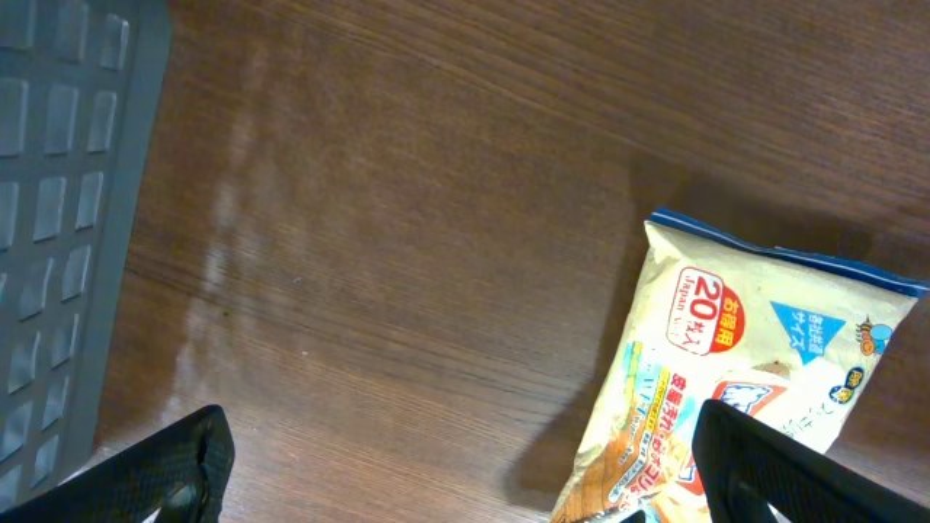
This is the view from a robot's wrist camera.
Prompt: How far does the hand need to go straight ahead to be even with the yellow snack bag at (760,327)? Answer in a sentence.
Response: Ignoring sideways offset, the yellow snack bag at (760,327) is ahead of the fingertips along the tool axis by 10.8 centimetres.

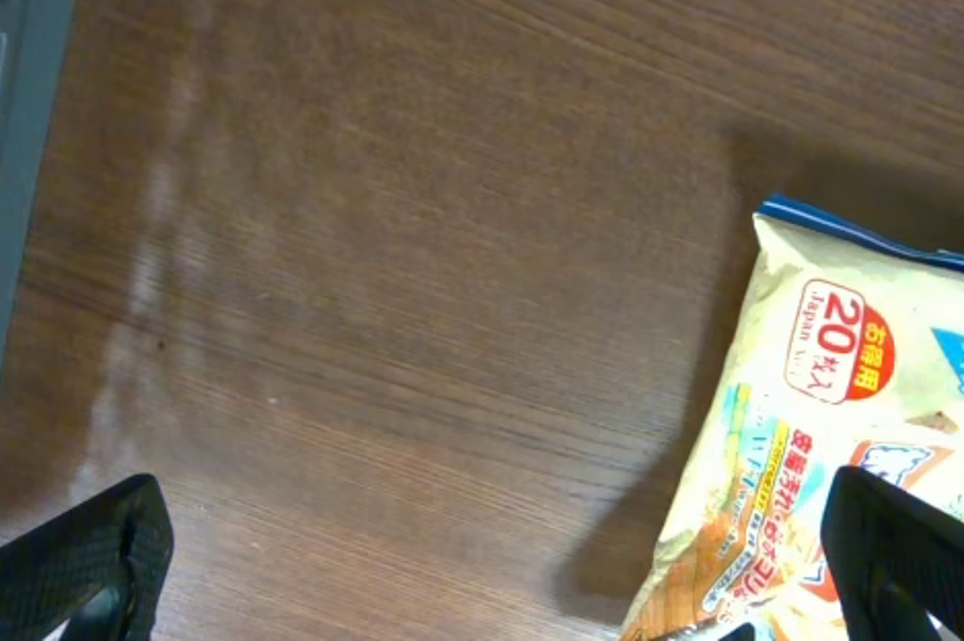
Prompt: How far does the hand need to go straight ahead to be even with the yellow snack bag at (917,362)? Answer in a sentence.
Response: Ignoring sideways offset, the yellow snack bag at (917,362) is ahead of the fingertips along the tool axis by 10.9 centimetres.

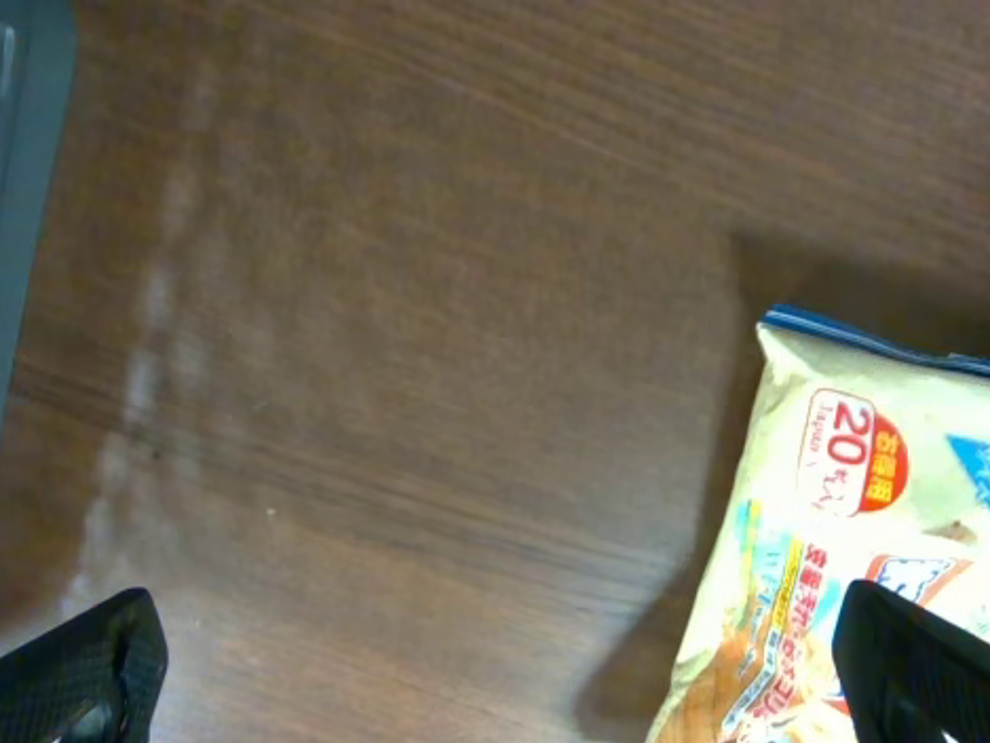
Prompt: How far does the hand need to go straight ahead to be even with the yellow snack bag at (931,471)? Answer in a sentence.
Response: Ignoring sideways offset, the yellow snack bag at (931,471) is ahead of the fingertips along the tool axis by 10.9 centimetres.

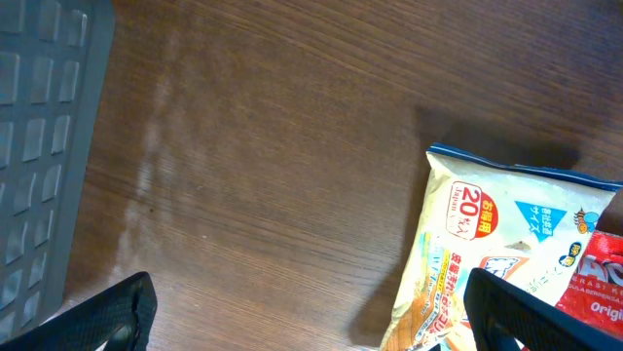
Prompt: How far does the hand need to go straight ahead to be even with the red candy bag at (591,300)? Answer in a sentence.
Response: Ignoring sideways offset, the red candy bag at (591,300) is ahead of the fingertips along the tool axis by 10.3 centimetres.

